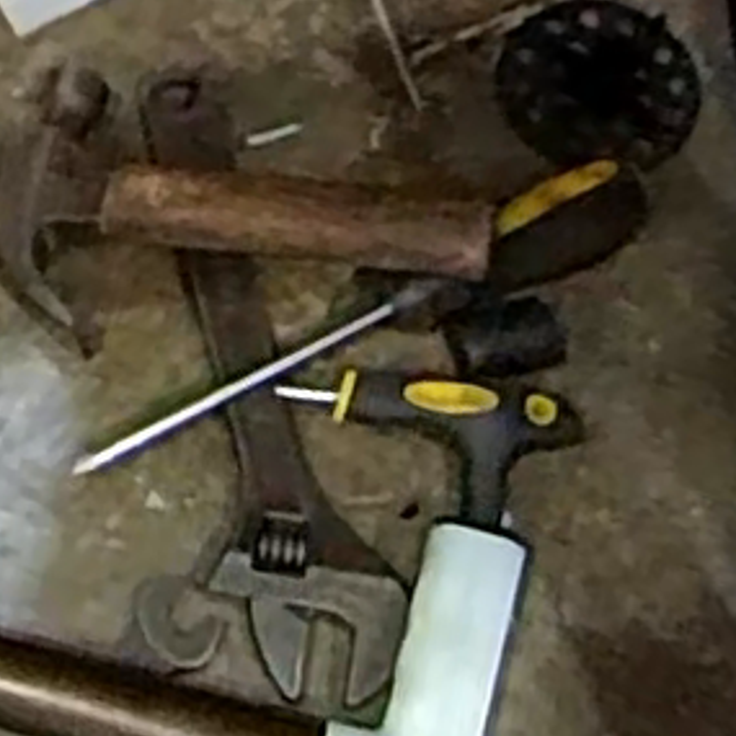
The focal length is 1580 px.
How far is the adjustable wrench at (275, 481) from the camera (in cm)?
54.5
